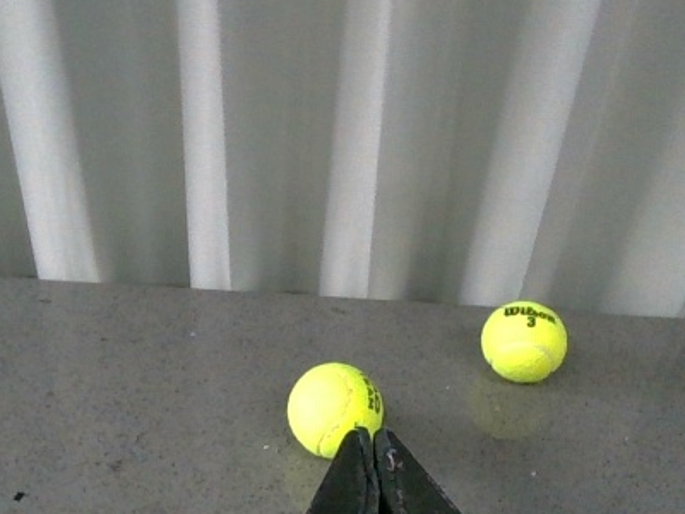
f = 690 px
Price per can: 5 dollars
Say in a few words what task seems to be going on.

Picking up a ball

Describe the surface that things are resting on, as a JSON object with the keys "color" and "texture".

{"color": "grey", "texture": "speckled"}

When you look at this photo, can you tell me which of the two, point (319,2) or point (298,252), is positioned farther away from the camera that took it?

It would be point (298,252).

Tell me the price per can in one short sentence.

The price per can is 5 dollars.

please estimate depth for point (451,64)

The camera is 603 mm from point (451,64).

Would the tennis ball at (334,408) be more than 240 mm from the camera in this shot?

Yes.

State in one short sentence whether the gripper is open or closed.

The gripper looks closed, with its dark fingertips together.

